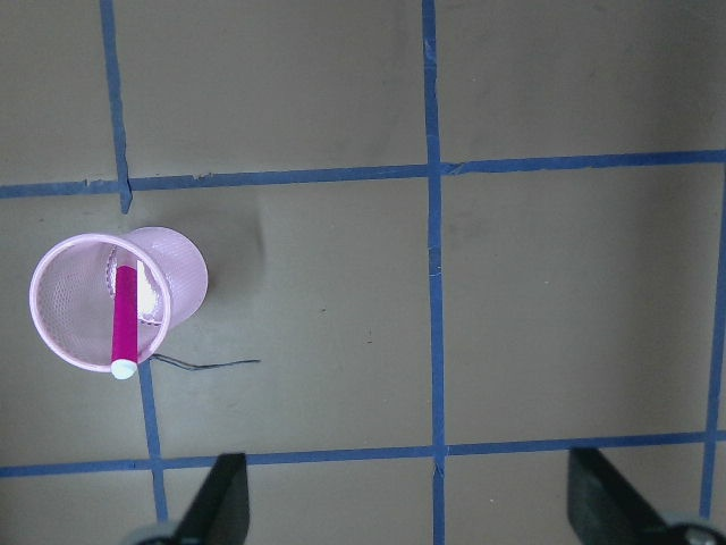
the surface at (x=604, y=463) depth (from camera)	132 mm
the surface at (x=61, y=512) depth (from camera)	469 mm
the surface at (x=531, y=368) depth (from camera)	449 mm
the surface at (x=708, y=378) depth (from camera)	452 mm
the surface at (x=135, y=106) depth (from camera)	411 mm
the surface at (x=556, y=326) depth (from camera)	443 mm
